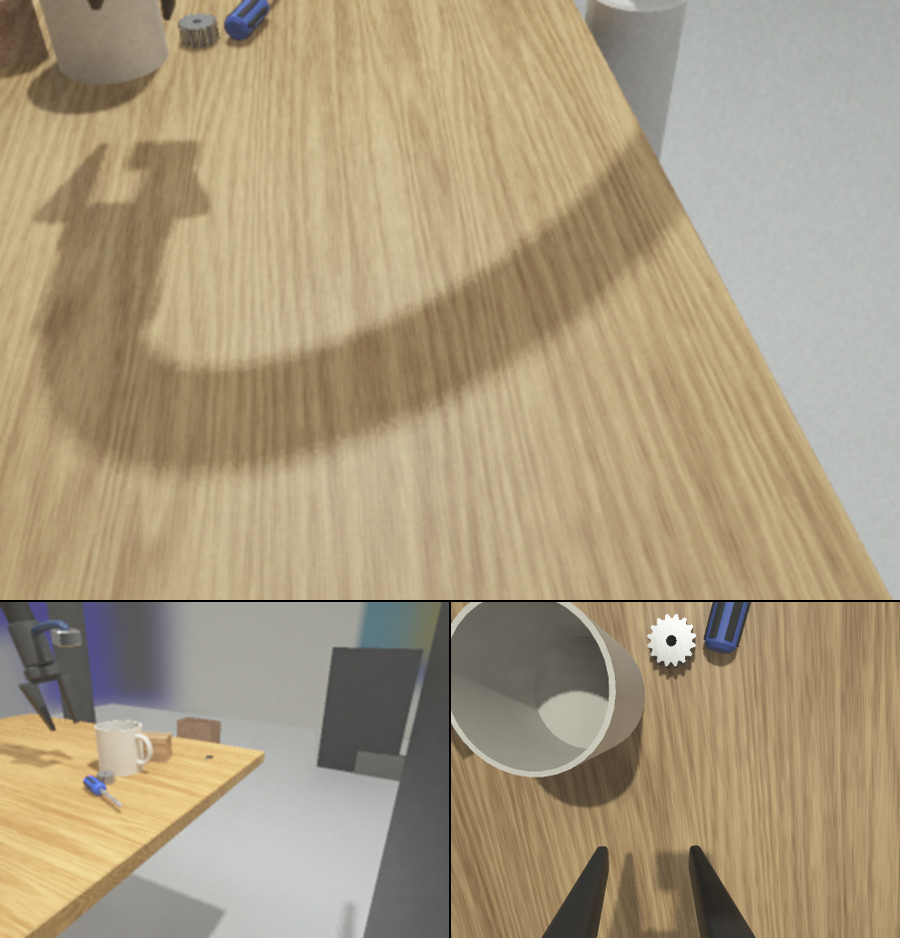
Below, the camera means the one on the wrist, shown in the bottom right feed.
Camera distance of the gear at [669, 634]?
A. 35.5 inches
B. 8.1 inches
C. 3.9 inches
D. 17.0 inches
B
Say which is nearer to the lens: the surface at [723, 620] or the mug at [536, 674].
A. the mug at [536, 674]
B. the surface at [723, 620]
B
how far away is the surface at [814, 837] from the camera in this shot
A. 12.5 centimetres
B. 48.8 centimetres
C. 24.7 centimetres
C
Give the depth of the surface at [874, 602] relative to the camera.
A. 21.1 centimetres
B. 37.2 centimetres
A
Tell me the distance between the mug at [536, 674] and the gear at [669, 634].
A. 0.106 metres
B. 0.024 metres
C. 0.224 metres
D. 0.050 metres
A
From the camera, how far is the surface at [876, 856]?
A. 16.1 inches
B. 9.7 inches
B
